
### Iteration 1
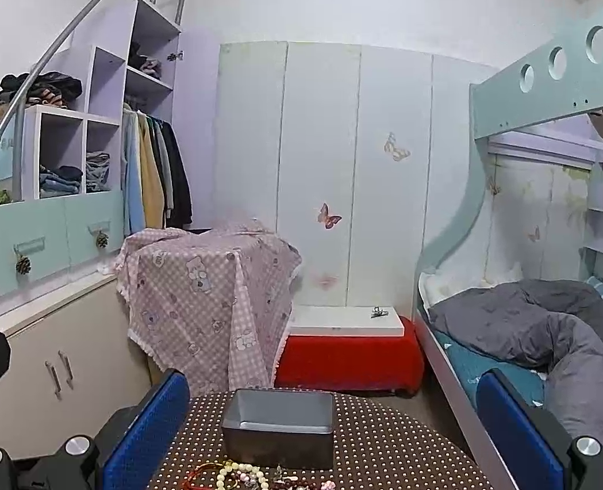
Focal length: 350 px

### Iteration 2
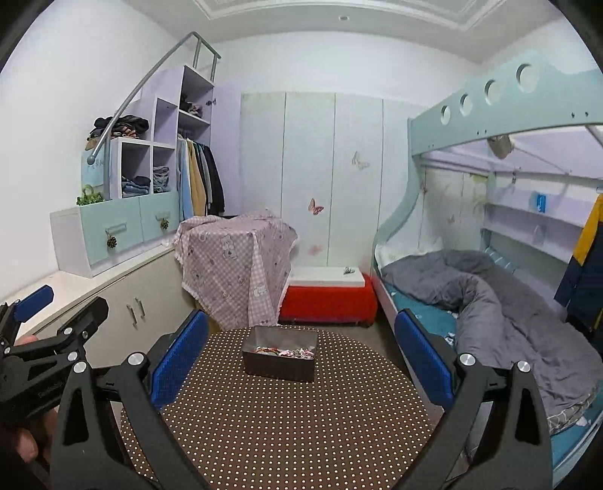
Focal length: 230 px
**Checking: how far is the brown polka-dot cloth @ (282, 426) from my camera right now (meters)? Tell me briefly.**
Somewhere near 0.30 meters.

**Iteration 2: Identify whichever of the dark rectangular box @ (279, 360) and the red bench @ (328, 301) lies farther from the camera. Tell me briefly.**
The red bench.

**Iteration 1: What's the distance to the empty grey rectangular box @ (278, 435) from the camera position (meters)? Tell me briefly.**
Approximately 0.39 meters.

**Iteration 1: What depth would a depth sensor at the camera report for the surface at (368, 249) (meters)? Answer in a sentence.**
The surface at (368, 249) sits about 1.90 meters away.

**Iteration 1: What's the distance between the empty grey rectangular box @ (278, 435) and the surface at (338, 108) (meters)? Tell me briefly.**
approx 1.71 meters

